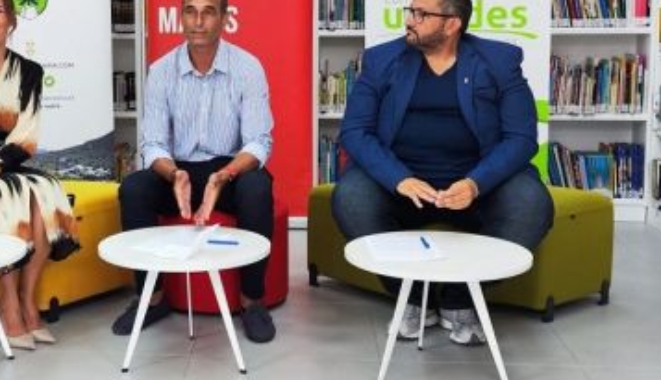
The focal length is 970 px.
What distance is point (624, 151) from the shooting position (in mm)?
5565

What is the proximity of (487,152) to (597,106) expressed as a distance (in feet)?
7.16

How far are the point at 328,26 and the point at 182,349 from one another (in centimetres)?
254

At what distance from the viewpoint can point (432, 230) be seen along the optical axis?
346 centimetres

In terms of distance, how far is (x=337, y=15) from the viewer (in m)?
5.34

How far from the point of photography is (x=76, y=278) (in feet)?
12.0

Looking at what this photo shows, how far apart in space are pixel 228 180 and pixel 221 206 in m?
0.14

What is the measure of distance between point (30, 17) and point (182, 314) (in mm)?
1817

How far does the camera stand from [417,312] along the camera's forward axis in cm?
356

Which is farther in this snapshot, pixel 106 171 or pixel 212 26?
pixel 106 171

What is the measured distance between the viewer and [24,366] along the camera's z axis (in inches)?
122

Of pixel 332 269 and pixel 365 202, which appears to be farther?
pixel 332 269

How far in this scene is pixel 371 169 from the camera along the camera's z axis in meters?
3.48

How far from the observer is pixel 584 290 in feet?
12.8

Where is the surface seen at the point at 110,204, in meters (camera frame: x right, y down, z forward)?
(-0.87, 0.06, 3.79)

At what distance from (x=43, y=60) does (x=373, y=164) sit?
2000 mm

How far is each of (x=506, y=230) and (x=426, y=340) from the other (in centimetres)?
48

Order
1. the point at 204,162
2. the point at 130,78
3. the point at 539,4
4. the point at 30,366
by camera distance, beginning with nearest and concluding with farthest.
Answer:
the point at 30,366 → the point at 204,162 → the point at 539,4 → the point at 130,78

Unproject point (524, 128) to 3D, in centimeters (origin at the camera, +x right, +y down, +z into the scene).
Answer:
(67, -22, 349)

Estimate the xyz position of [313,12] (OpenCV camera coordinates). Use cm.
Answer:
(-8, -88, 479)

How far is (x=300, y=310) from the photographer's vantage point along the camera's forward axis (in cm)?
381

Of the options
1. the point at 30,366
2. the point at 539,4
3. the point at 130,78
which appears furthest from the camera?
the point at 130,78
